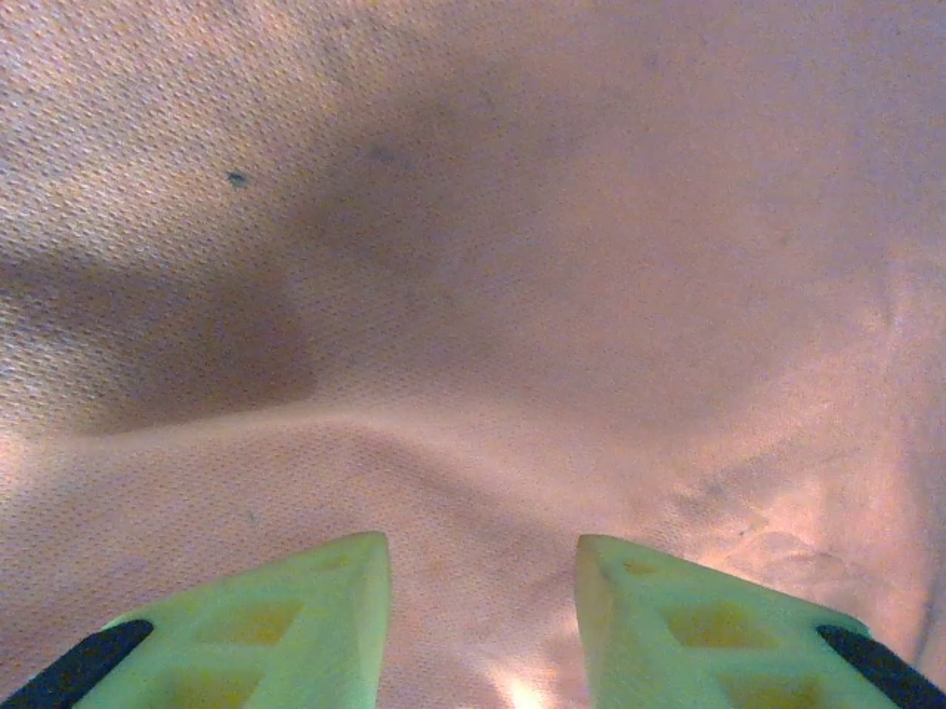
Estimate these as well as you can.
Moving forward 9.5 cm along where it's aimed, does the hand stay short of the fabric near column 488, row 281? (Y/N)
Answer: N
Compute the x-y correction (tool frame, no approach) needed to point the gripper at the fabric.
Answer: Right: 0.1 cm; up: 2.9 cm
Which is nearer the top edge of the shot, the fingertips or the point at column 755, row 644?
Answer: The fingertips
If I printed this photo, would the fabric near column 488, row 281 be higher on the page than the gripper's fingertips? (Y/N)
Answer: Y
